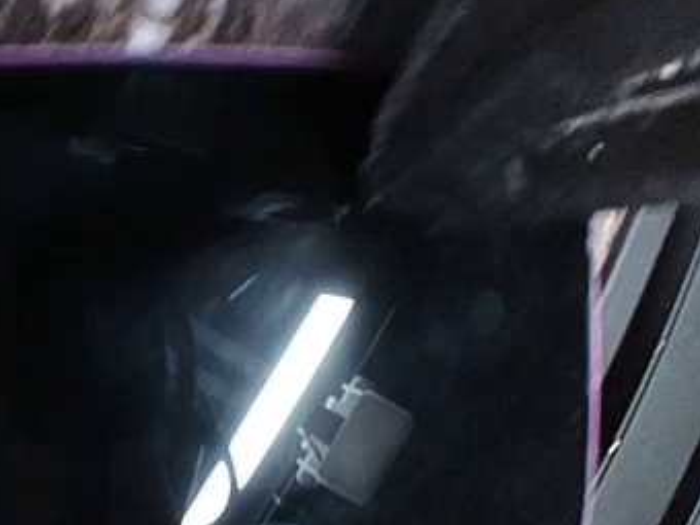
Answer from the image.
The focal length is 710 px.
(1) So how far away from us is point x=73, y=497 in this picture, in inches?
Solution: 2.7 in.
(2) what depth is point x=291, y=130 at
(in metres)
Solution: 0.080 m.
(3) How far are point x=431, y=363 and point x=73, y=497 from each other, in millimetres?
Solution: 44 mm.
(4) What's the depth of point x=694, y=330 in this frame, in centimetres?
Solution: 12.5 cm.
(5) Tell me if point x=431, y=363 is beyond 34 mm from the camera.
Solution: Yes.
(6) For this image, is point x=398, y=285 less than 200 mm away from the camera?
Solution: Yes.
